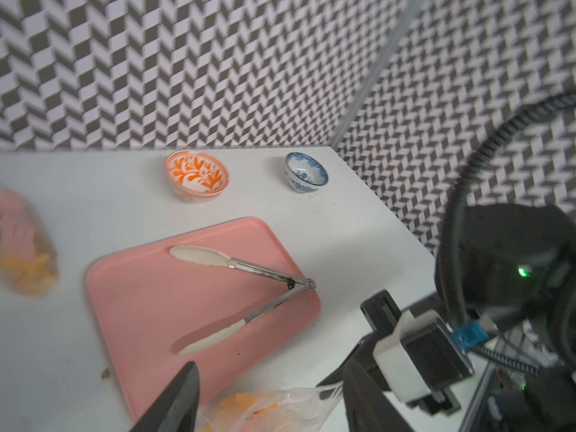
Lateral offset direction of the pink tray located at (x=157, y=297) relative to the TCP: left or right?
Left
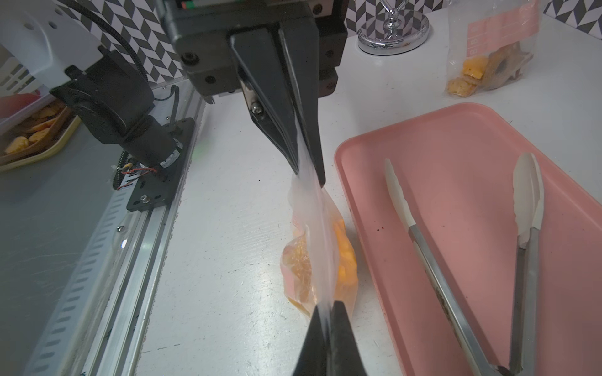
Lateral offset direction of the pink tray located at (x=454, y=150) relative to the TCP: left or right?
Right
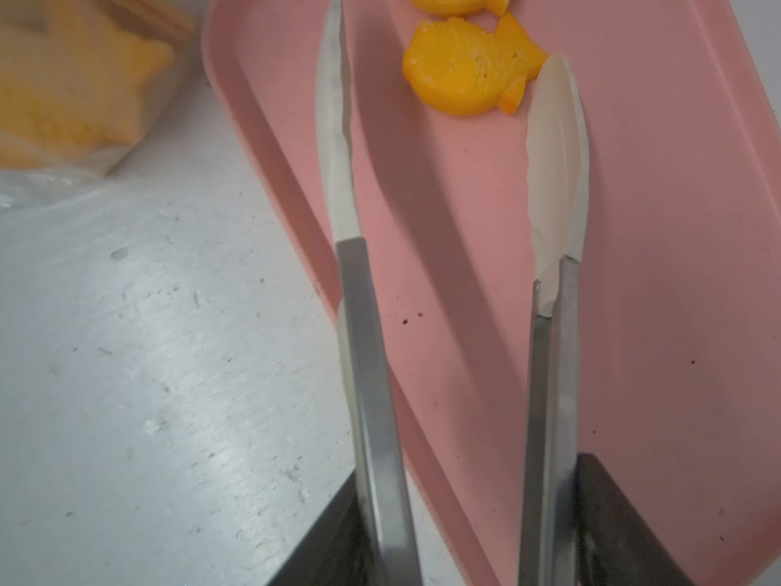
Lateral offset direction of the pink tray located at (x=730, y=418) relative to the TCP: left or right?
Right
